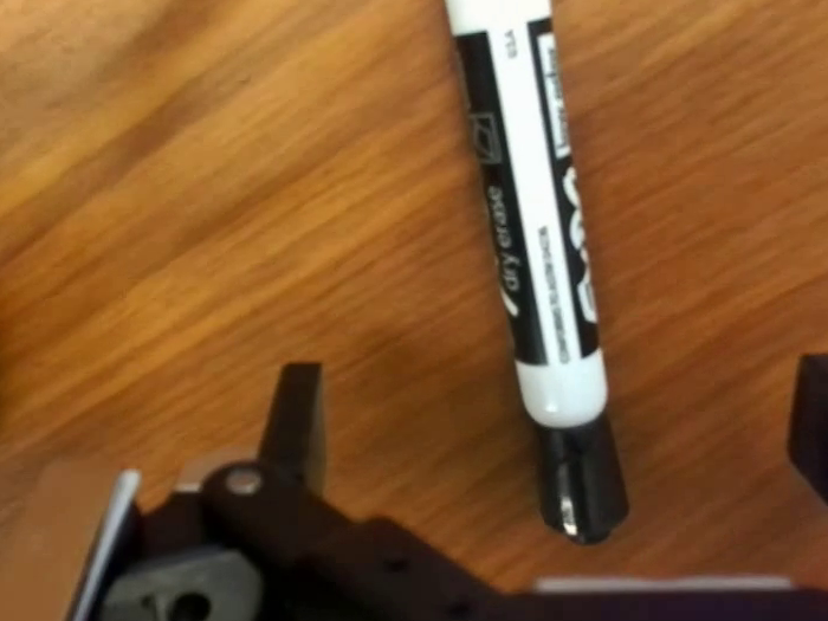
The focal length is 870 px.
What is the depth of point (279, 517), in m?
0.106
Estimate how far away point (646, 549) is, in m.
0.202
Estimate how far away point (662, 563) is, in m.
0.203
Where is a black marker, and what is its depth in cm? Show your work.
Location: (531, 207)
Edges: (493, 243), (584, 230)
Size in pixels = sqrt((584 - 493)**2 + (243 - 230)**2) = 92 px
Physical size ~ 1.9 cm
Depth = focal length * physical size / size in pixels = 870 * 1.9 / 92 = 18.0 cm
